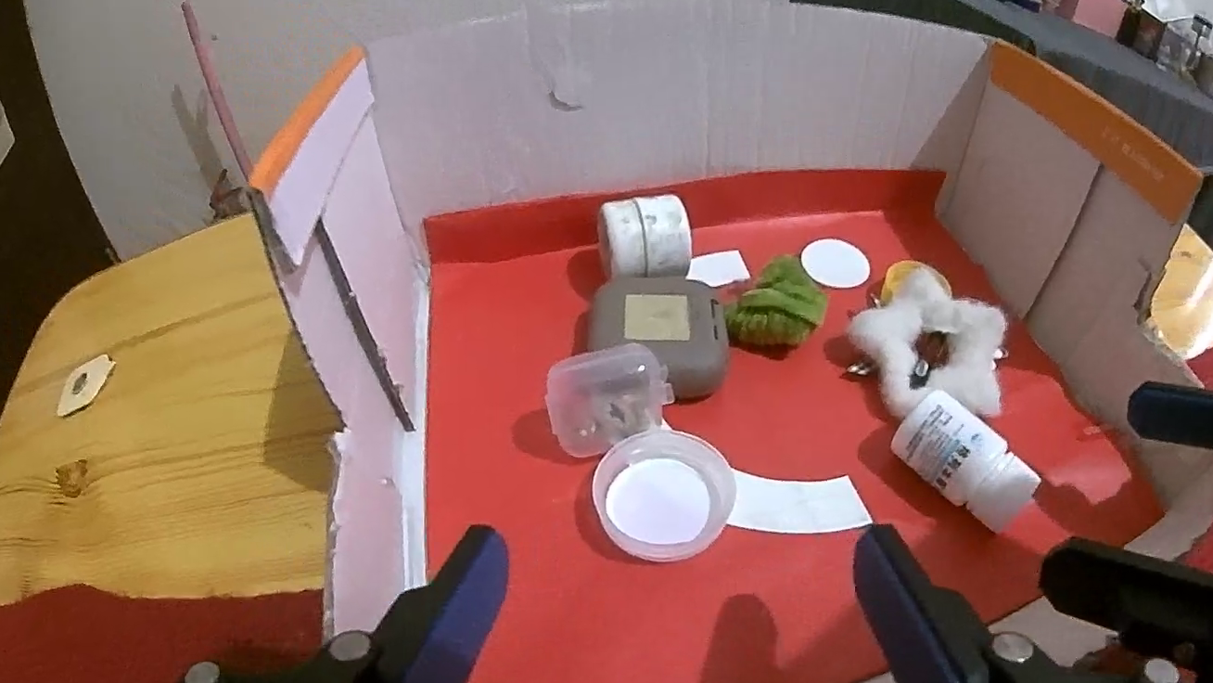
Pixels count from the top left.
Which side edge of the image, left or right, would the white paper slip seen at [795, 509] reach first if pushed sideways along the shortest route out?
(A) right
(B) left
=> (A) right
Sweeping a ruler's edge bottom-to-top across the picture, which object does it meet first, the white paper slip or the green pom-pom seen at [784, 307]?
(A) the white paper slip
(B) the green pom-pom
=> (A) the white paper slip
